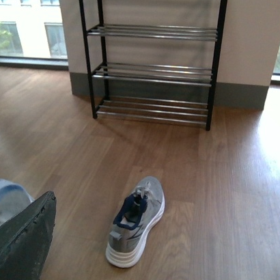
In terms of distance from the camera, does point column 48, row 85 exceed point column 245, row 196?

yes

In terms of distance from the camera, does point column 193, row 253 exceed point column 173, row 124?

no

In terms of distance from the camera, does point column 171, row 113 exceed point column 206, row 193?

yes

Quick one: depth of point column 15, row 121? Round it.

about 114cm

